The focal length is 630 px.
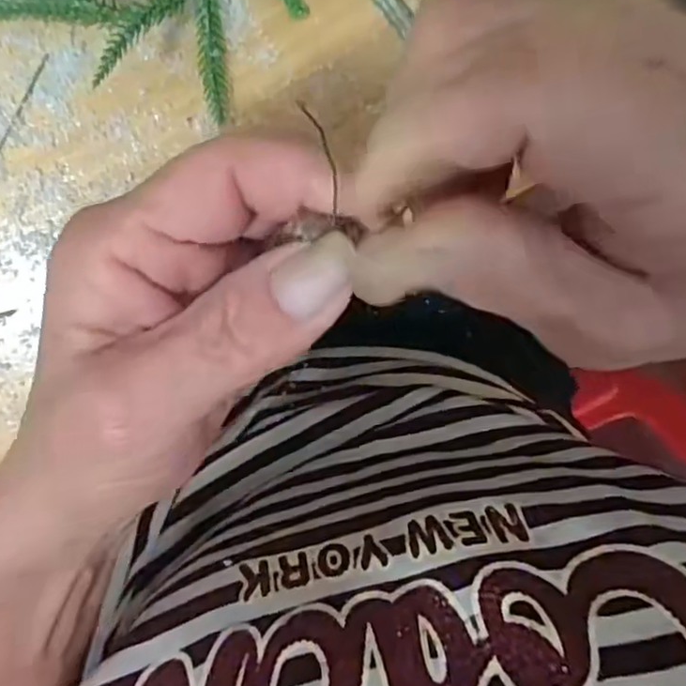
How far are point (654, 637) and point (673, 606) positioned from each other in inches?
0.46

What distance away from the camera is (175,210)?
0.13 m

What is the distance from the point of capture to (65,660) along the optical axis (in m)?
0.22

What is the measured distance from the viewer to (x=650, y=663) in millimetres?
212

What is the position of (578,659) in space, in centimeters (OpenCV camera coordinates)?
(6.7, 8.9, 21.2)

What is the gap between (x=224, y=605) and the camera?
23.1cm

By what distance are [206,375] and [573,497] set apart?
6.92 inches

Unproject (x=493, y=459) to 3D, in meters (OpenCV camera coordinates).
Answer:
(0.061, 0.046, 0.289)

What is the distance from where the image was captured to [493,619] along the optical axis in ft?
0.73

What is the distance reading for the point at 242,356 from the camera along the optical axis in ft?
0.44

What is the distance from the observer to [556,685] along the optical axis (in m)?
0.21

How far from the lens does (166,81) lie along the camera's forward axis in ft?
0.76

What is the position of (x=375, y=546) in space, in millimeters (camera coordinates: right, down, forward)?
(9, 70, 244)

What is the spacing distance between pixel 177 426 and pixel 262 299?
0.03 meters

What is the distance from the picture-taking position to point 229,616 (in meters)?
0.23
